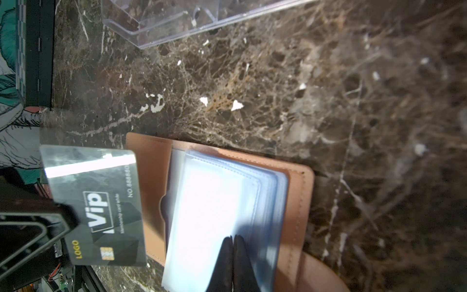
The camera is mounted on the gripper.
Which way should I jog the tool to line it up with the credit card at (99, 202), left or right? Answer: left
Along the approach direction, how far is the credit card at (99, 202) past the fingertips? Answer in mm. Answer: 17 mm.
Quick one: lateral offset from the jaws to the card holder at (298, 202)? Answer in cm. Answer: 3.2 cm to the right, roughly.
